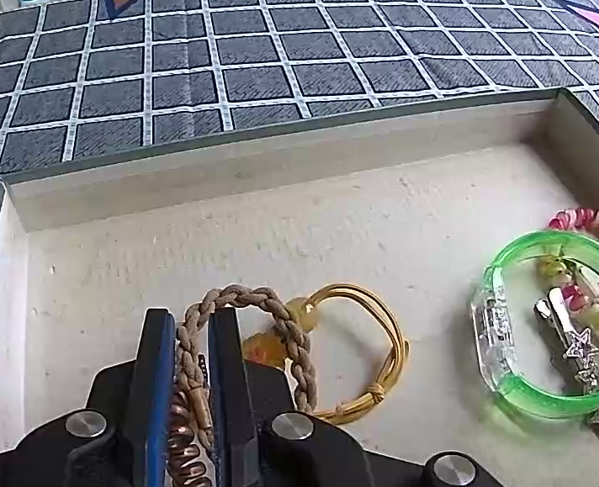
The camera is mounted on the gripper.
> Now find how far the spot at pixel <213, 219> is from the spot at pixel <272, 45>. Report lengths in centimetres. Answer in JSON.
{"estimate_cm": 15.5}
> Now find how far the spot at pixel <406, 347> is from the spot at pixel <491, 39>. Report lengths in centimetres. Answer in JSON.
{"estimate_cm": 27.0}
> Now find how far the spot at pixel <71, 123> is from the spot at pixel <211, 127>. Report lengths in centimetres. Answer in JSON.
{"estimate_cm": 8.1}
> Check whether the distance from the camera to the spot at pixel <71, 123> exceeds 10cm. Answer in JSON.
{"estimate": true}
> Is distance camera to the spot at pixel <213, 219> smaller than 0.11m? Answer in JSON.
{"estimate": false}
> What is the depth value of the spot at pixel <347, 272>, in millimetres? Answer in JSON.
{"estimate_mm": 210}
